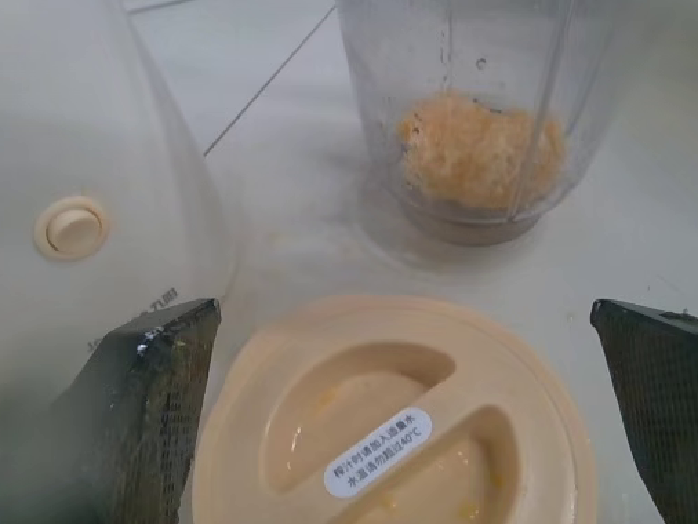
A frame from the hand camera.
Please tell me the depth of the surface at (360, 459) as seen from the camera. Give it in cm. No need to be exact. Digits only.
16

Please tell me the depth of the surface at (260, 297) as seen from the camera. Give it in cm. No need to be exact. Digits only.
24

dist the surface at (260, 297) to the surface at (370, 239)? Give it in cm. No need to be exact. Digits only.
6

Could you estimate how far the surface at (182, 186) is from the camera? Give it in cm. No need to be exact. Digits only.
20

What's the z-distance of the surface at (453, 464) from the camera? Give it in cm. No need to be exact. Digits only.
17

Looking at this photo, is the surface at (370, 239) or the surface at (679, 344) farther from where the picture was taken?
surface at (370, 239)

what's the real distance the surface at (182, 186) to the surface at (360, 459)
Give it in cm. No need to be exact. Digits only.
11

How far away from the viewer does the surface at (211, 139) sit? Give it in cm. No need to be exact. Digits only.
32

